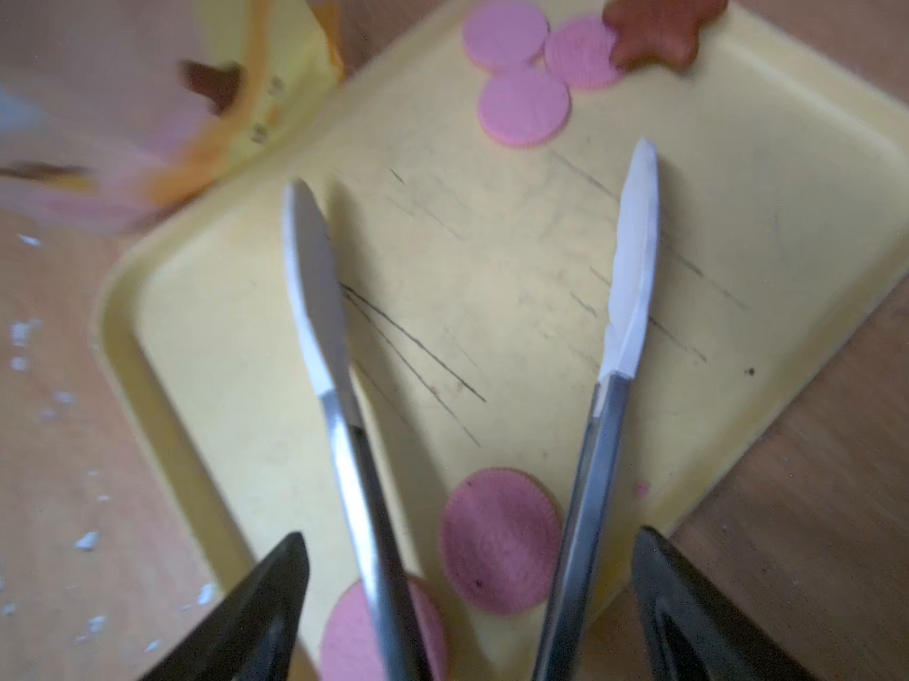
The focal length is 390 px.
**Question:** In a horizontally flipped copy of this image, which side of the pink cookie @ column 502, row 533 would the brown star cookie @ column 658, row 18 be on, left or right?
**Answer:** Left.

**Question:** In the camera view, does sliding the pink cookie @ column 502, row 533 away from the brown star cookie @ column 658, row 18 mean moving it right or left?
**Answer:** Left.

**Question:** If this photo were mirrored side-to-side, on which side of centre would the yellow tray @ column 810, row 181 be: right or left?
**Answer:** Left.

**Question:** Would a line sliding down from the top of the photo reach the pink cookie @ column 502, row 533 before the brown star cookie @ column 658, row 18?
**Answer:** No.

